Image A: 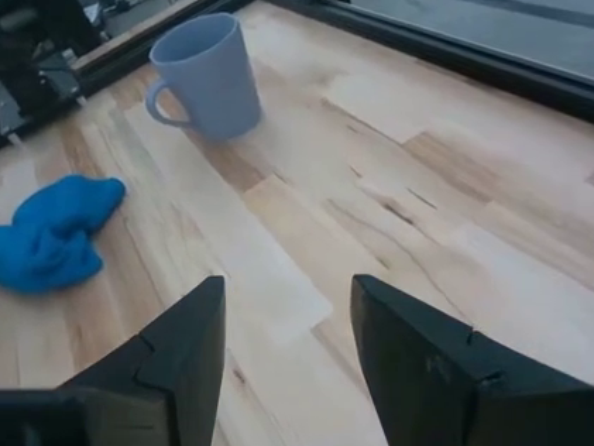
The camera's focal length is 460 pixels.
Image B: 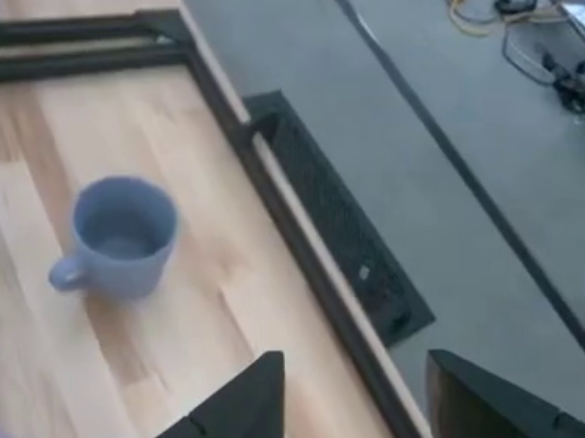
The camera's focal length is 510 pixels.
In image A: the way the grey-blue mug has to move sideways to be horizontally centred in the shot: right.
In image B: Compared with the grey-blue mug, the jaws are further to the right in the image.
